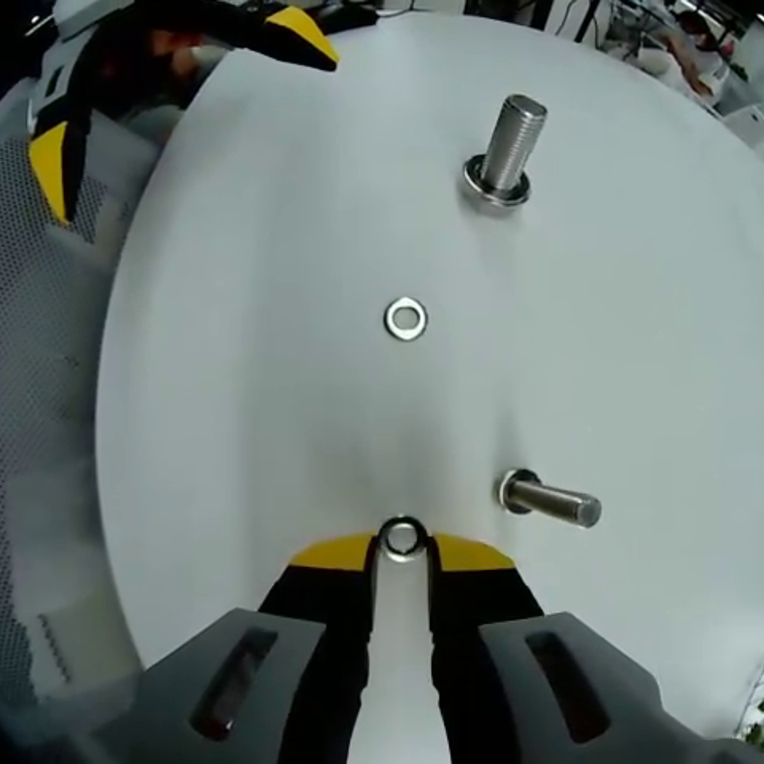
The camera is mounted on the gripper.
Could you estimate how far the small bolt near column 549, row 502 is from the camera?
About 9.4 centimeters.

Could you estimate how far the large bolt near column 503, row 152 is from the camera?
About 11.7 centimeters.

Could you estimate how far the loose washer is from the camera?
About 14.5 centimeters.

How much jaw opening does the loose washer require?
About 1.9 centimeters.

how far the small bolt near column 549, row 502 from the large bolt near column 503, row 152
About 14.4 centimeters.

